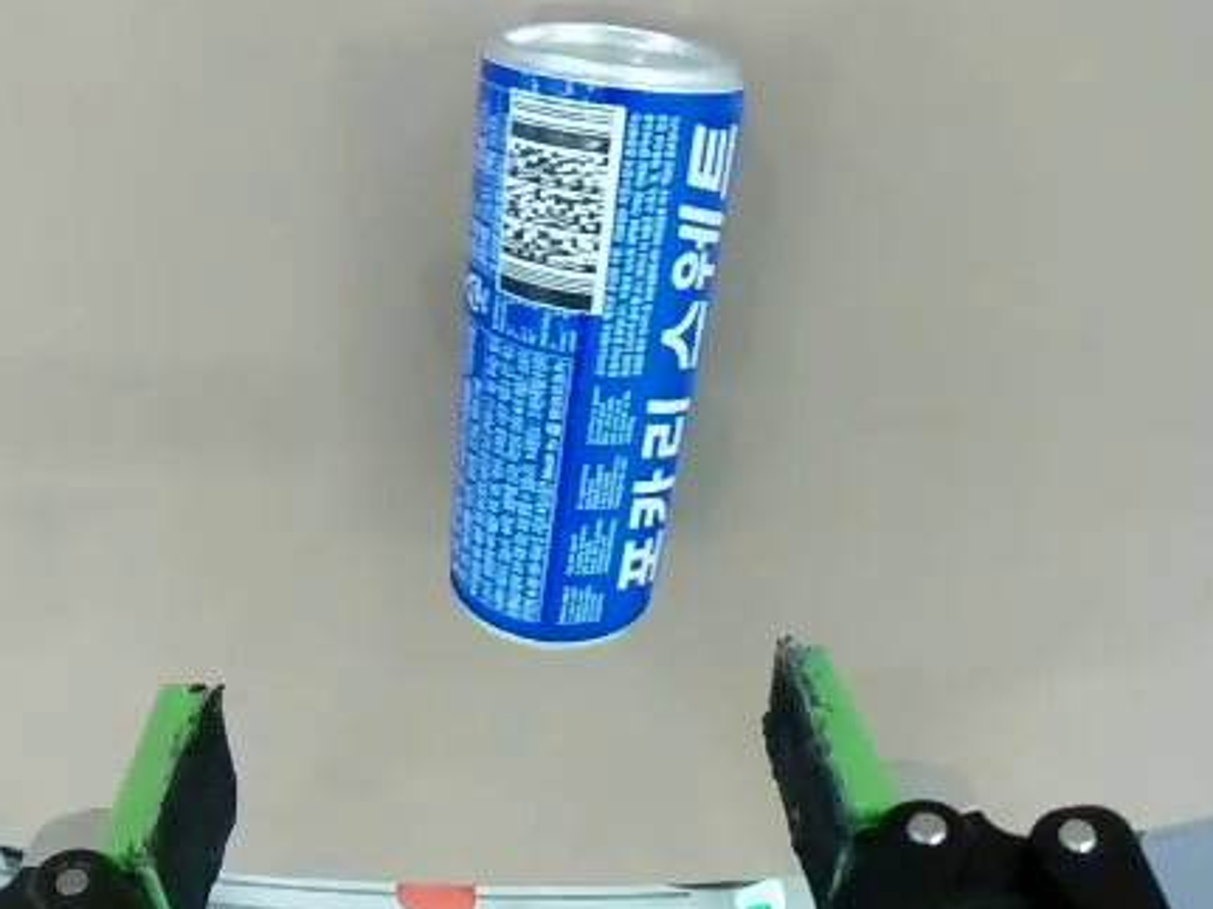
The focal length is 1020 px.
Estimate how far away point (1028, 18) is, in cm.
19.5
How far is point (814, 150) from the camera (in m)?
0.218
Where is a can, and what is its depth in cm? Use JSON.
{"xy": [609, 122], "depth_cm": 17.4}
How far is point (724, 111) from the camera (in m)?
0.181
